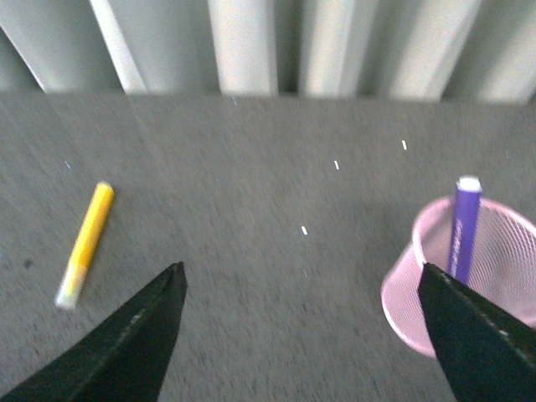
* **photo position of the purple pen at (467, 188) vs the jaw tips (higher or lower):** higher
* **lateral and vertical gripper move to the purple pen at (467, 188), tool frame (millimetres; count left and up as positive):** -119, -27
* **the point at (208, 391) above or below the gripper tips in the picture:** below
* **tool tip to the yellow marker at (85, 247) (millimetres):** 275
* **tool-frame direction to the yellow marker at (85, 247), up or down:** down
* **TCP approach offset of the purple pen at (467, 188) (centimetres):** 11.1
